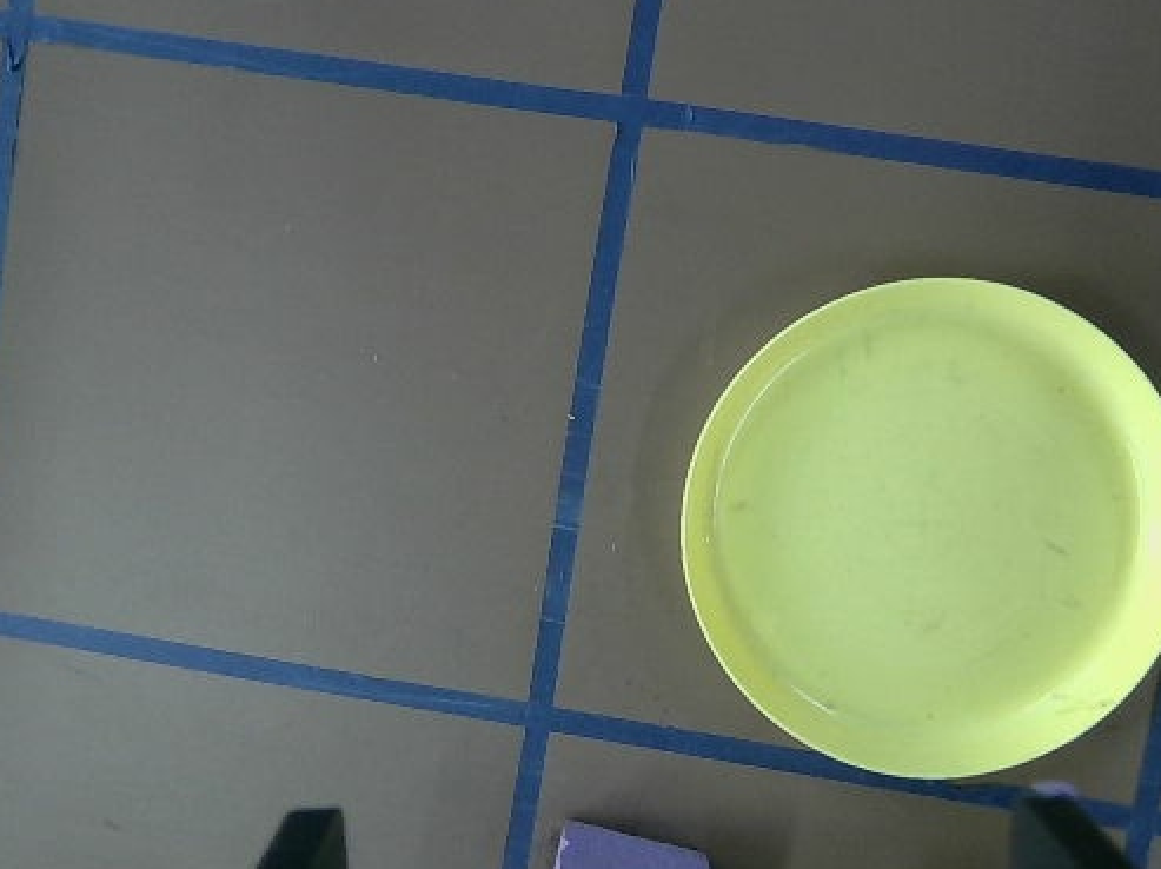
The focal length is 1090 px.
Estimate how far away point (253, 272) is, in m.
0.424
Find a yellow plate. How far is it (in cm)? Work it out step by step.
Position in the image: (938, 533)
Edge pixels: (758, 707), (1118, 347)
Span in the image = √((1118 − 758)² + (707 − 347)²) = 509 px
True span ≈ 18.4 cm
Depth = focal length × true span ÷ span in the image = 1090 × 18.4 ÷ 509 = 39.4 cm
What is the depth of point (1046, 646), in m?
0.411
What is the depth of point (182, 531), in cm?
43.5
